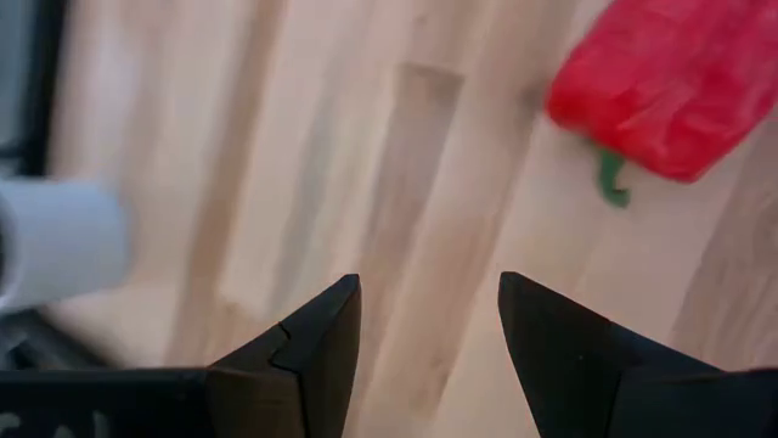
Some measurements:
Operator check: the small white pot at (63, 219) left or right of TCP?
Relative to the end effector, the small white pot falls on the left.

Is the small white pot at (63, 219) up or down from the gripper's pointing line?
To aim directly at the small white pot at (63, 219), the end effector must shift, in its own frame, down.

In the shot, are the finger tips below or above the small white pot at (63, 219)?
In the shot, the finger tips are below the small white pot at (63, 219).

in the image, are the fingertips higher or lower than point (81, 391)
The fingertips are higher in the image.

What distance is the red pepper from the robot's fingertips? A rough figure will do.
Measured from the fingertips, the red pepper is 102 mm away.

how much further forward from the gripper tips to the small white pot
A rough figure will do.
The small white pot lies ahead of the gripper tips, along the gripper axis, by 177 mm.

